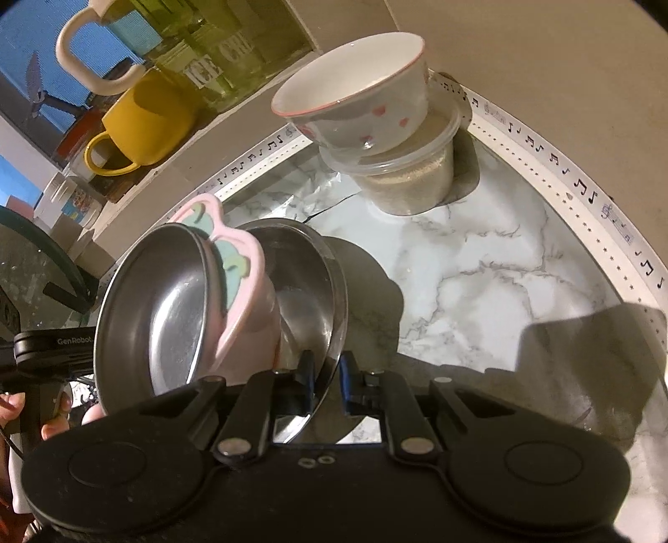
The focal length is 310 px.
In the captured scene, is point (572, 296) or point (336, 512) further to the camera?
point (572, 296)

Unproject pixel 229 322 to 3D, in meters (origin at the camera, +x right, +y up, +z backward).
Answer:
(-0.035, -0.014, -0.107)

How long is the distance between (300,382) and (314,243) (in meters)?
0.085

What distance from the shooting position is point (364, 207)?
0.277 metres

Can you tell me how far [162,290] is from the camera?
16.9cm

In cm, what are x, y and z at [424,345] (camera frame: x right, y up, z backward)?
(6.3, -4.0, -19.3)

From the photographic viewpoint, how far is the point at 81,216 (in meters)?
0.316

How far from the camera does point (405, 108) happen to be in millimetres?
158

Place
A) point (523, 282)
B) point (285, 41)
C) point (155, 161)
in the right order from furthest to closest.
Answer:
point (155, 161), point (285, 41), point (523, 282)

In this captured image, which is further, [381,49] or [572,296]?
[381,49]

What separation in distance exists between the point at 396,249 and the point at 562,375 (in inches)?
6.05

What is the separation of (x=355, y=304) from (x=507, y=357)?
0.116 meters

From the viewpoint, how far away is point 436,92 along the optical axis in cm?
18.8

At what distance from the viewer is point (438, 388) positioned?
8.2cm

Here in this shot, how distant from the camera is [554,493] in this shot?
34 millimetres

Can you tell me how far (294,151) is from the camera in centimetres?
28.0

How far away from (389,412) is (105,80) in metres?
0.296

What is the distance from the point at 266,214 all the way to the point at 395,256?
0.160m

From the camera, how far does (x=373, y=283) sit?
0.233m

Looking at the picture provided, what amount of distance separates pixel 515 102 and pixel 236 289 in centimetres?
18.8

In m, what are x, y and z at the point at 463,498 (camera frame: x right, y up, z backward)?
(0.023, -0.036, -0.040)

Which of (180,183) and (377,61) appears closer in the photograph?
(377,61)

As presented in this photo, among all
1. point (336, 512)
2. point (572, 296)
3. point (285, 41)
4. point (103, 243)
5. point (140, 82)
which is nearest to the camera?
point (336, 512)
